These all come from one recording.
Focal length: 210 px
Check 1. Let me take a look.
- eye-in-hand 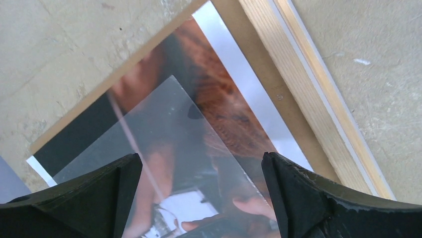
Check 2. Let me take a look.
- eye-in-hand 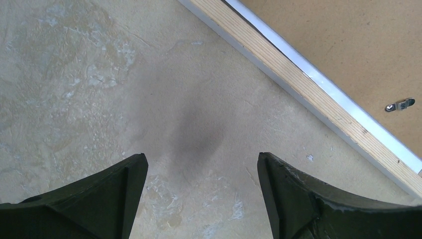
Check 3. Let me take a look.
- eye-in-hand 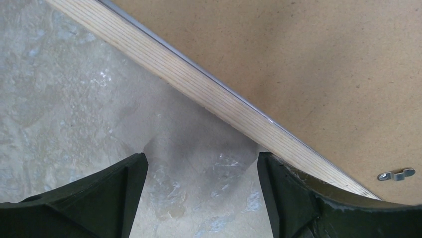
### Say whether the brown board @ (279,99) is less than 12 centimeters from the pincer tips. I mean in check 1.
yep

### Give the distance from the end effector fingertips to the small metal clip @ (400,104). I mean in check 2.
Around 20.1 centimeters, I'd say.

